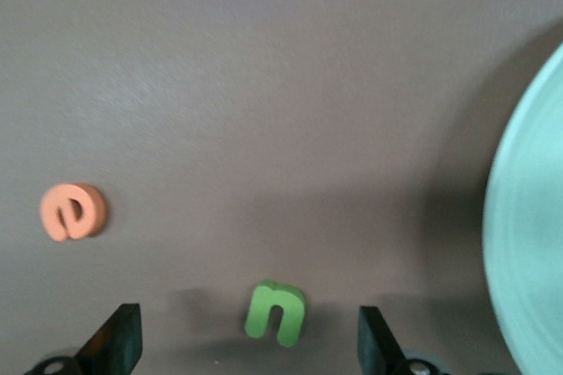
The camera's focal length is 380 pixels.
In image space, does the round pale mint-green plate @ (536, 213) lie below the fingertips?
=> no
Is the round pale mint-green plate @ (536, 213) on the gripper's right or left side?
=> right
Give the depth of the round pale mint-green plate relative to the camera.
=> 5.9 inches
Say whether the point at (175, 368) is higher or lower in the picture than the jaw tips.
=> lower
